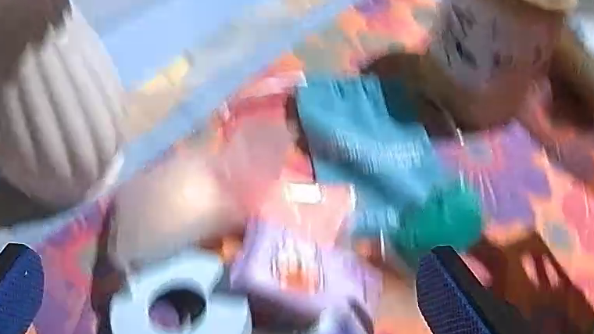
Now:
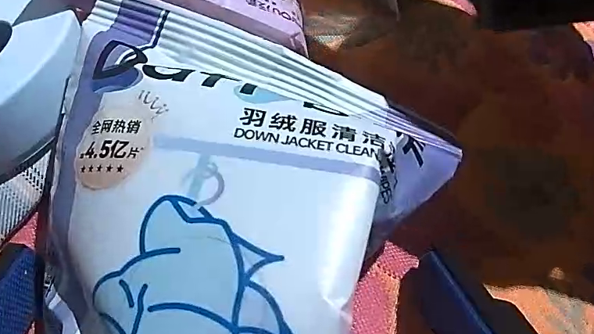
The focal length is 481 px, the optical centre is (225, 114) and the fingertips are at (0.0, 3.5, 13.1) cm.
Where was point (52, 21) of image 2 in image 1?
[235, 308]
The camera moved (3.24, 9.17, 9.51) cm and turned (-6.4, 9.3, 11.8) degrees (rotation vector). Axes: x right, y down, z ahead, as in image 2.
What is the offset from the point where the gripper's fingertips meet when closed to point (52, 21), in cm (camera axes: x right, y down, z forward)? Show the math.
Match in image 1: (235, 308)
Lens distortion: too large to triangulate
Depth ≈ 12.2 cm
Right of the camera ≈ -4.6 cm
Down from the camera ≈ -2.5 cm
Offset = (right, down, depth) - fingertips = (-4.6, -2.5, 12.2) - (0.0, 3.5, 13.1) = (-4.6, -6.0, -0.9) cm
Would the fingertips close on that exact spot? no
